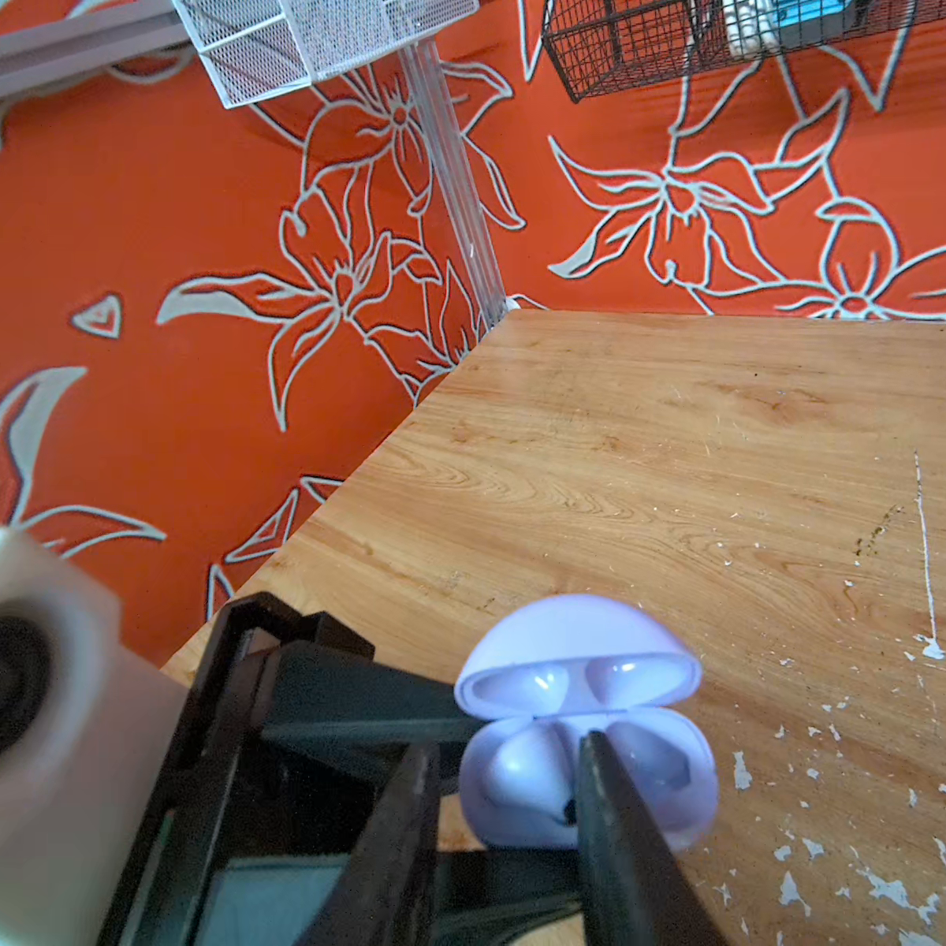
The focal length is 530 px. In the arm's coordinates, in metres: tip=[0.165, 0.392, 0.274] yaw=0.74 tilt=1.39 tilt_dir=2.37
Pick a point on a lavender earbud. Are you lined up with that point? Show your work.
Lavender earbud: at (533, 771)
Going straight down, the gripper lands at: (509, 768)
Gap right in the image: about 0.004 m
Gap up in the image: about -0.001 m
Image right, in the arm's axes = (cos(yaw), sin(yaw)) = (cos(0.74), sin(0.74)) = (0.738, 0.674)
Image up, in the arm's axes = (-sin(yaw), cos(yaw)) = (-0.674, 0.738)
Move = gap right * image right + gap up * image up = 0.004 * (0.738, 0.674) + (-0.001) * (-0.674, 0.738) = (0.004, 0.002) m
Target = tip + move = (0.165, 0.392) + (0.004, 0.002) = (0.169, 0.394) m
Distance to move = sqrt(0.004^2 + 0.002^2) = 0.004 m
Lined up (within 0.02 m)? 0.004 < 0.02, so yes
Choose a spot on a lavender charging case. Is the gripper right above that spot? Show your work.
Lavender charging case: at (664, 785)
Going straight down, the gripper lands at: (509, 768)
Gap right in the image: about 0.026 m
Gap up in the image: about -0.002 m
Image right, in the arm's axes = (cos(yaw), sin(yaw)) = (cos(0.74), sin(0.74)) = (0.738, 0.674)
Image up, in the arm's axes = (-sin(yaw), cos(yaw)) = (-0.674, 0.738)
Move = gap right * image right + gap up * image up = 0.026 * (0.738, 0.674) + (-0.002) * (-0.674, 0.738) = (0.021, 0.016) m
Target = tip + move = (0.165, 0.392) + (0.021, 0.016) = (0.186, 0.408) m
Distance to move = sqrt(0.021^2 + 0.016^2) = 0.026 m
Lined up (within 0.02 m)? 0.026 >= 0.02, so no
